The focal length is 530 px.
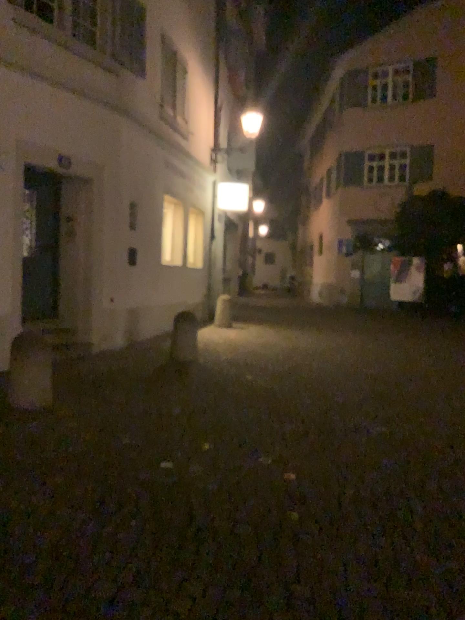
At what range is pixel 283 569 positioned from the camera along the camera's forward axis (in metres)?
2.54

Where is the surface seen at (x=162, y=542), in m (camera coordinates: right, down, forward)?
(-0.36, 1.24, 2.73)

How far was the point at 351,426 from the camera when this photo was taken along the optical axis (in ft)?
15.8

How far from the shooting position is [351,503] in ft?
10.8

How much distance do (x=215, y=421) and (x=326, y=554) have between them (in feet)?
6.95

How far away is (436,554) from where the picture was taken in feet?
9.08

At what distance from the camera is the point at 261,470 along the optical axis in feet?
12.2

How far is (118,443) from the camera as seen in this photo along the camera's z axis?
4.03 m

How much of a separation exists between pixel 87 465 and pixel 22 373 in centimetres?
154

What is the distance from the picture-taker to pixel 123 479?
11.2ft

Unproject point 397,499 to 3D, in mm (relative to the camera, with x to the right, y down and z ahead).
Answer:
(1066, 1260, 3383)

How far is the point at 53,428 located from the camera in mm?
4219

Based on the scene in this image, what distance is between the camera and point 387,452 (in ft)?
13.8

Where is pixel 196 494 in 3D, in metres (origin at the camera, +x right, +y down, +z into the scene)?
(-0.22, 1.19, 3.28)
